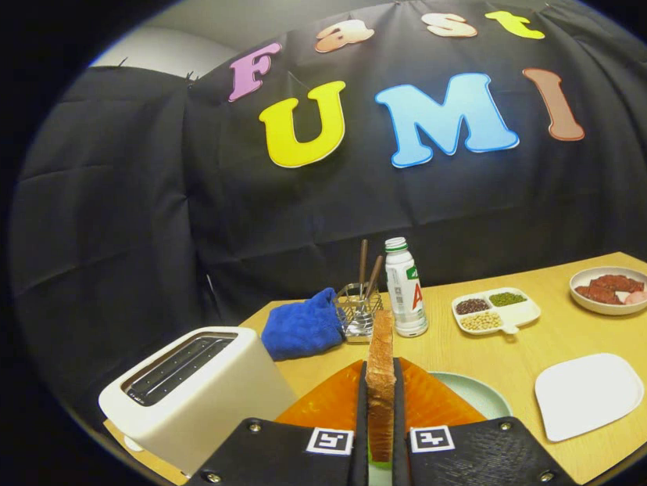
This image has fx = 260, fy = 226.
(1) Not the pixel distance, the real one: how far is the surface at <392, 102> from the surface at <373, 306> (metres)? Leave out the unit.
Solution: 0.633
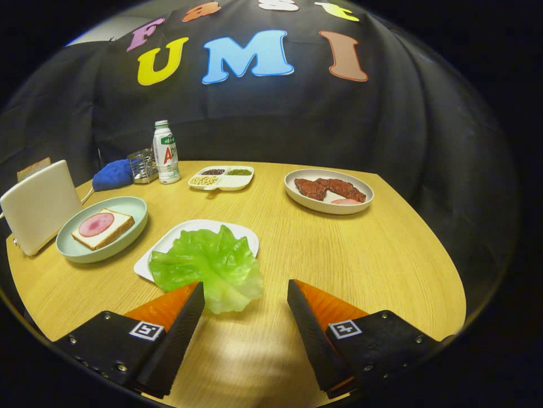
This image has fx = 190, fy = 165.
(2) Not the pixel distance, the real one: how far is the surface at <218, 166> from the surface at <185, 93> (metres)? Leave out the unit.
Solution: 0.423
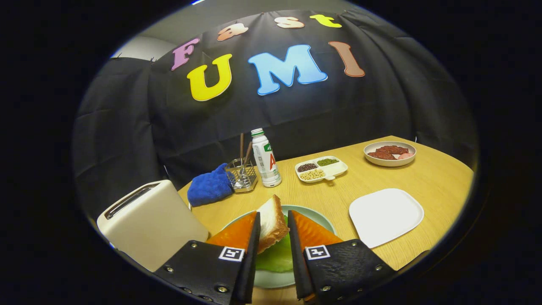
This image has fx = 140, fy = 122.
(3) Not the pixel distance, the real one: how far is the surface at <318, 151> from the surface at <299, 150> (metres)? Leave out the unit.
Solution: 0.098
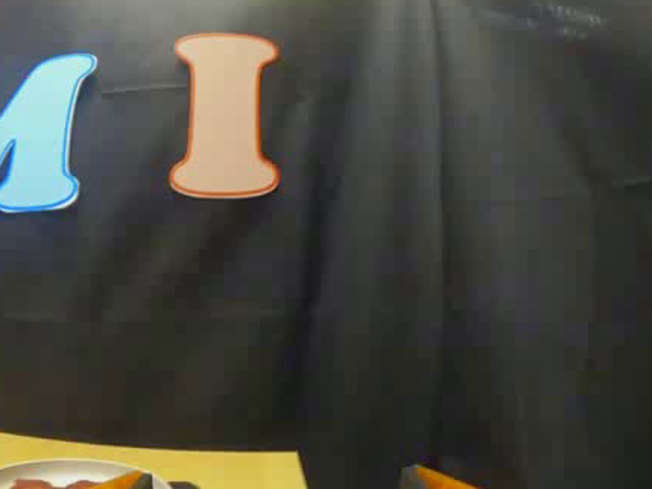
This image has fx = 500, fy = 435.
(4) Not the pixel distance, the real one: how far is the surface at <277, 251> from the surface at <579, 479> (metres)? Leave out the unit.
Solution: 0.563
